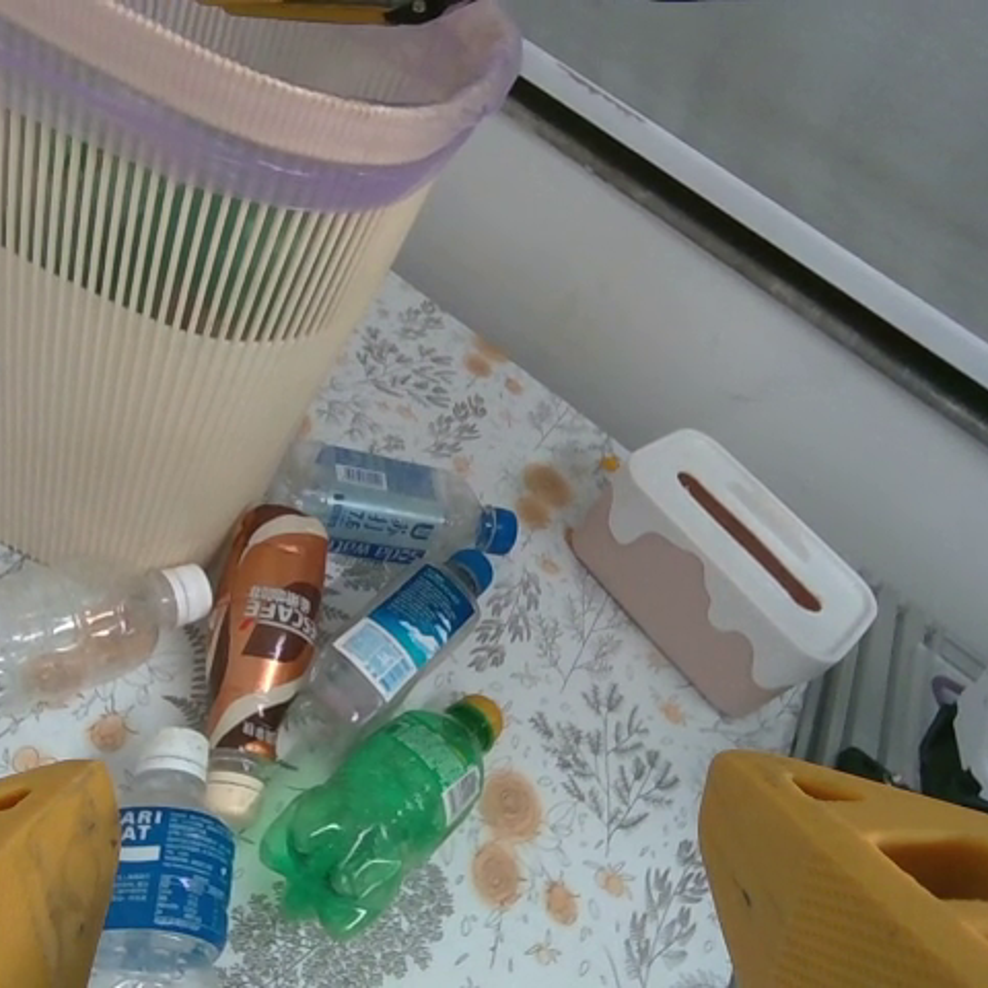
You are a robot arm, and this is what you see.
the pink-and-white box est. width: 0.181 m
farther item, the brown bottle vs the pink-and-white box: the pink-and-white box
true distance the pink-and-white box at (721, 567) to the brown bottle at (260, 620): 0.306 m
